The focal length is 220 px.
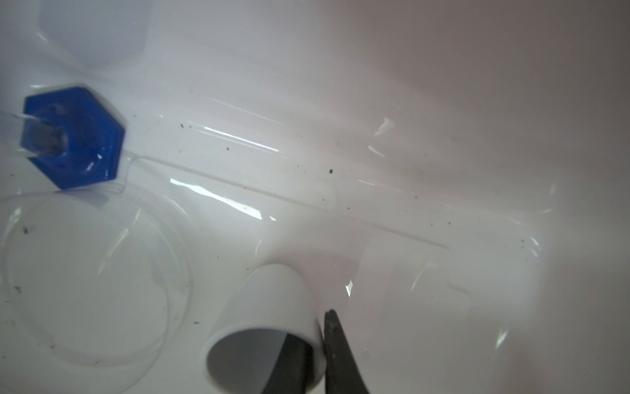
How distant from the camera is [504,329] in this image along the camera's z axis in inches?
5.03

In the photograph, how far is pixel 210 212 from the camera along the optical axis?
0.109 meters

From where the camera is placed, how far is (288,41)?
100 millimetres

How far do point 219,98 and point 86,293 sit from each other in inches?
4.43

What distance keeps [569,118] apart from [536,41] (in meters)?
0.042

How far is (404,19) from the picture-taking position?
0.337 feet

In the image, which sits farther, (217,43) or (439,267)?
(439,267)

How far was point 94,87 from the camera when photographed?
0.320 feet

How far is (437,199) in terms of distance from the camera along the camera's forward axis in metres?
0.115

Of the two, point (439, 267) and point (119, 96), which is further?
point (439, 267)

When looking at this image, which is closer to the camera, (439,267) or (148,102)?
(148,102)

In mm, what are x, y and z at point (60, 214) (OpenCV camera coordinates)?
(-120, 8, 105)

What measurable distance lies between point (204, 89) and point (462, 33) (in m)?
0.124

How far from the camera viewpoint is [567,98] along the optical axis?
11.4 centimetres

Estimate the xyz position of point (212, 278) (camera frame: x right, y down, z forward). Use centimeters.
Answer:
(-5.2, 3.9, 11.4)

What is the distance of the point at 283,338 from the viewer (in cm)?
9.6

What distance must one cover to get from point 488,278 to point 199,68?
179 mm

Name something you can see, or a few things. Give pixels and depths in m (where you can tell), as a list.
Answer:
- white cup (269,314)
- cylinder (74,136): 0.094 m
- clear dish (92,283)
